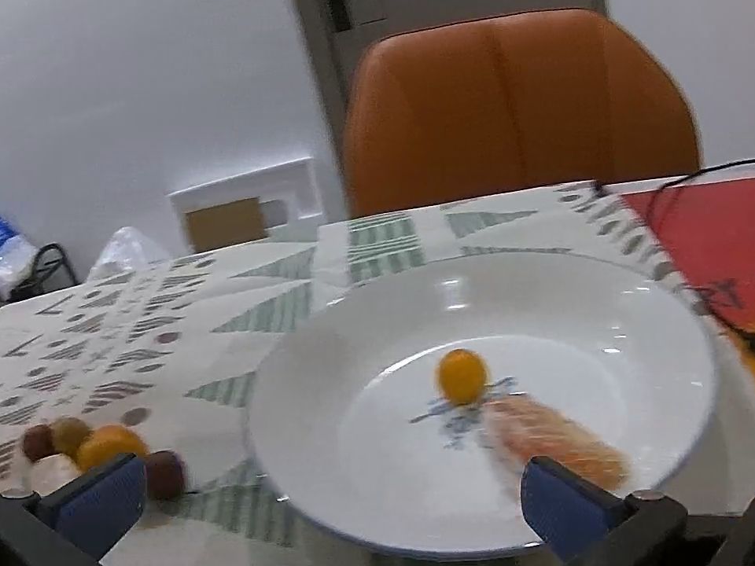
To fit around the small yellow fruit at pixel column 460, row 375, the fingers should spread 24mm.
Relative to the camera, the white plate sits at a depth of 276mm.
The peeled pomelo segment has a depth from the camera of 219mm.
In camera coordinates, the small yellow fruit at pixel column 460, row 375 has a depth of 271mm.
